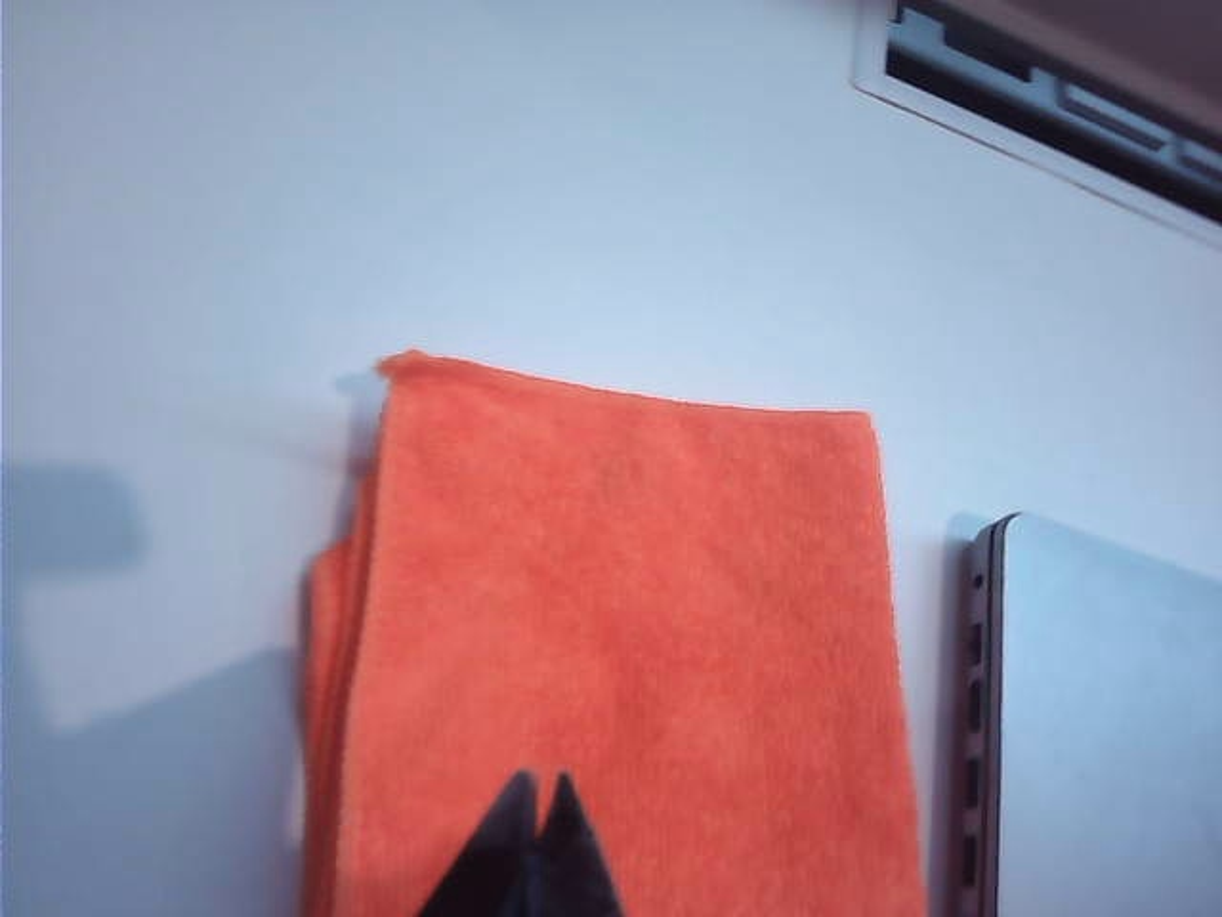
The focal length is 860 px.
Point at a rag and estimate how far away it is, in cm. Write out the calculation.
Position in the image: (631, 633)
Edge pixels: (612, 392), (612, 872)
Size in the image = 872 − 392 = 480 px
Actual size ≈ 12.6 cm
Depth = focal length × actual size ÷ size in the image = 860 × 12.6 ÷ 480 = 22.6 cm
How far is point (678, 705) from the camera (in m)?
0.23
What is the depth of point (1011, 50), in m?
0.42
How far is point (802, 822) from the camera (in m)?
0.23
